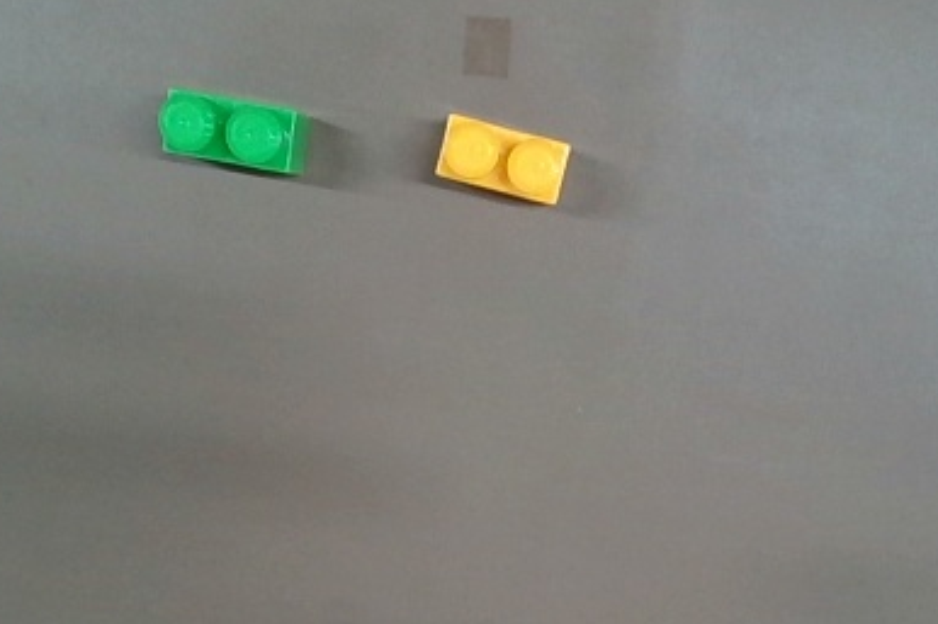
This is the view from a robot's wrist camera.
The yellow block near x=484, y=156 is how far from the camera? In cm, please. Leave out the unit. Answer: 45
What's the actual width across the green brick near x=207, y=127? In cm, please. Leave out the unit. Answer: 3
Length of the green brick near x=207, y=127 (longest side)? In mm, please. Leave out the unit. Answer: 68
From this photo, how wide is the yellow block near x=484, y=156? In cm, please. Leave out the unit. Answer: 3
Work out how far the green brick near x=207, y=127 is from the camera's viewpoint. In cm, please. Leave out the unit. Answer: 44
